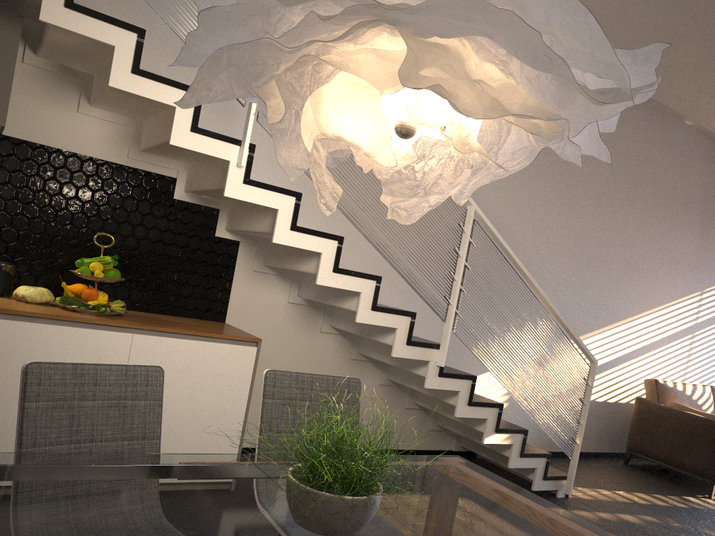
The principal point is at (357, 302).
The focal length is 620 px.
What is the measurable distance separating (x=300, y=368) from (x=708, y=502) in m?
3.79

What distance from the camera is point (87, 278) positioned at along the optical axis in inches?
124

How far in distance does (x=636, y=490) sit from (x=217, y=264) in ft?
13.1

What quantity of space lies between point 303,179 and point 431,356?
147cm

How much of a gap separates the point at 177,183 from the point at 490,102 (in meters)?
2.87

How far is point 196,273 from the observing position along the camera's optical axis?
384cm

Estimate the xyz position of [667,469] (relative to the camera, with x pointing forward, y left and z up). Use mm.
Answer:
(6382, -3197, -1728)

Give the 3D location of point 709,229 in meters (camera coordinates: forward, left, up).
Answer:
(6.85, -3.90, 0.81)

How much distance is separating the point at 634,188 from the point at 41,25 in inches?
205

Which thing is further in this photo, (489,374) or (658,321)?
(658,321)

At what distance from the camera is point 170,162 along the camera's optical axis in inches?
144

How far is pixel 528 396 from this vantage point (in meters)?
4.22

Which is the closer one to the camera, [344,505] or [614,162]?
[344,505]

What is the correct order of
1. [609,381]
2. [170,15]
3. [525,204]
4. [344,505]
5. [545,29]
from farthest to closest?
[609,381] → [525,204] → [170,15] → [344,505] → [545,29]

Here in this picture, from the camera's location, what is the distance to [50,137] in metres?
3.34

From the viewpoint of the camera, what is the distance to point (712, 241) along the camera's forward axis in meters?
6.91

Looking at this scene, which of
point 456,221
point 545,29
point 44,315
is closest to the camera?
point 545,29

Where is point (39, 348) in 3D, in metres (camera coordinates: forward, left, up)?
(2.89, 1.49, -0.22)

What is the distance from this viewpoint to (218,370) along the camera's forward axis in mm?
3371

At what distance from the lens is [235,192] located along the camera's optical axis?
3001 millimetres

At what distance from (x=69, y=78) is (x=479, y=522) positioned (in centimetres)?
311

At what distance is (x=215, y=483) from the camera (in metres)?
1.62

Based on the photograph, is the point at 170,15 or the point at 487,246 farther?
the point at 487,246
